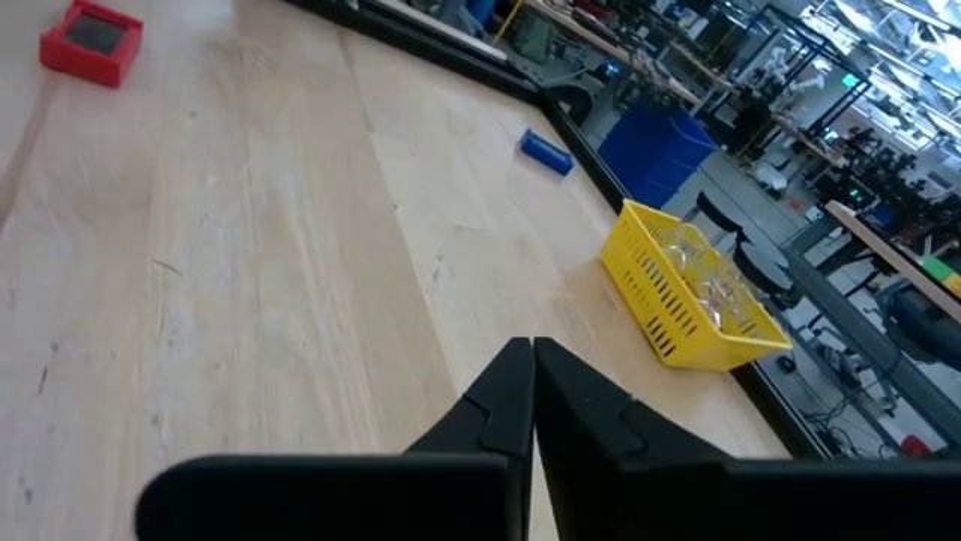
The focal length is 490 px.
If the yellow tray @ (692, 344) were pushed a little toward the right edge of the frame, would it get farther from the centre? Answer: Yes
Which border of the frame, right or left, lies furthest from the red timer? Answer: Right
